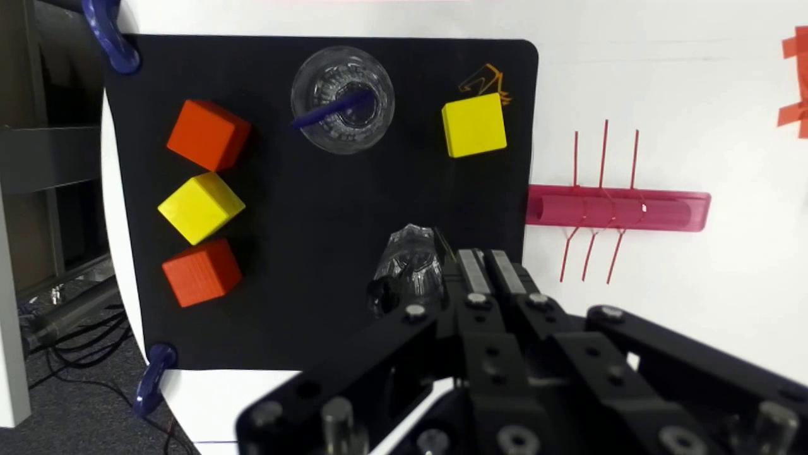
Planning a pinch grasp on the yellow cube at (203,204): how wide is it?
a. 65 millimetres b. 138 millimetres
Answer:
a.
What's the depth to the dark blue stick at (366,95)?
a. 280 millimetres b. 610 millimetres c. 413 millimetres
Answer:
c.
Checking: how far is the yellow cube at (203,204) from the dark blue stick at (366,95)?
a. 549 millimetres b. 939 millimetres c. 188 millimetres d. 321 millimetres
Answer:
c.
